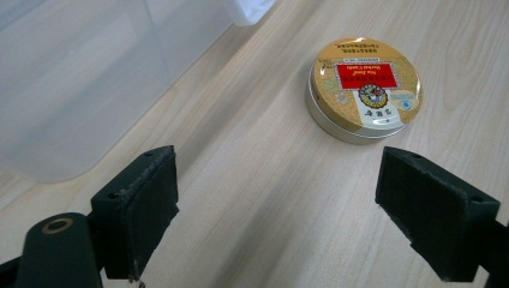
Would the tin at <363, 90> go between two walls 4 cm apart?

no

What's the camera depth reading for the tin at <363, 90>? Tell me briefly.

15.7 cm or so.

